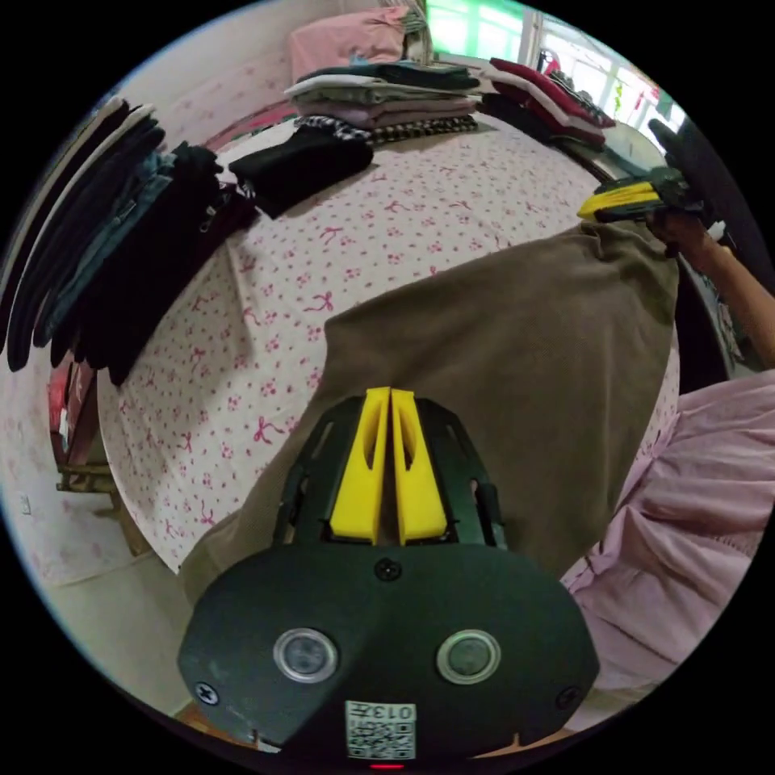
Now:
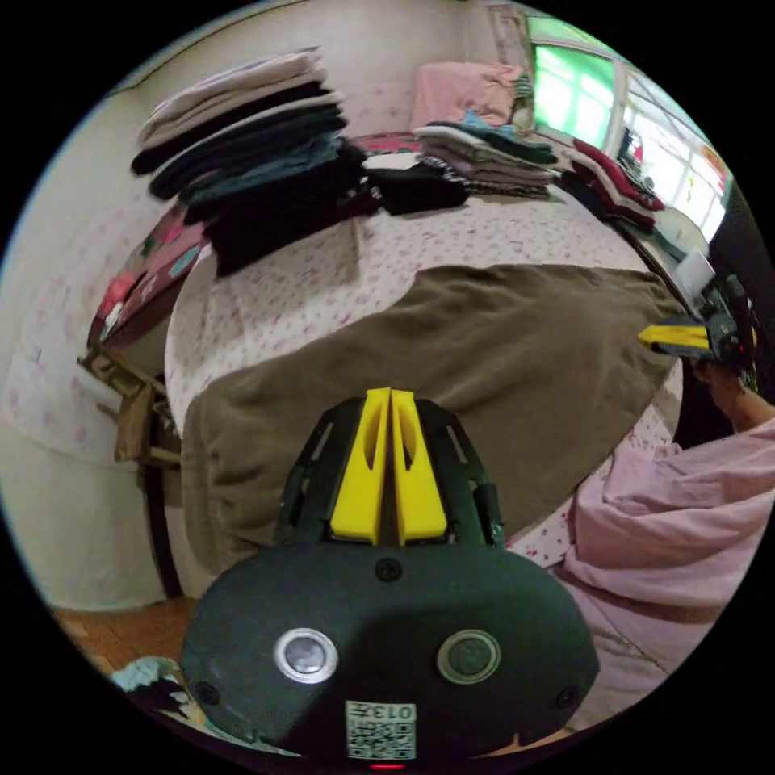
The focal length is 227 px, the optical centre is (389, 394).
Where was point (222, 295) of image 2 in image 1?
[130, 411]
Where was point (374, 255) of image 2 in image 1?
[262, 298]
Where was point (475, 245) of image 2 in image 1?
[401, 229]
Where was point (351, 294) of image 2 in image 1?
[252, 382]
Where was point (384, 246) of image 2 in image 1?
[274, 276]
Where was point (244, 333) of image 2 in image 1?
[168, 467]
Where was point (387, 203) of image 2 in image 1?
[263, 202]
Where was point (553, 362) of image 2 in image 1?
[549, 413]
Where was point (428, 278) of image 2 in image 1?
[344, 331]
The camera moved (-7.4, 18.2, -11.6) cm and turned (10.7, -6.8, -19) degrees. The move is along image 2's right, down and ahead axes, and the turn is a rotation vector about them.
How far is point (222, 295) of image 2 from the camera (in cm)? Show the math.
Same point in image 1: (130, 411)
Lens distortion: too large to triangulate
Estimated depth ≈ 48.1 cm
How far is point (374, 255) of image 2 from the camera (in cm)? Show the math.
Same point in image 1: (262, 298)
Lens distortion: too large to triangulate
Estimated depth ≈ 46.8 cm
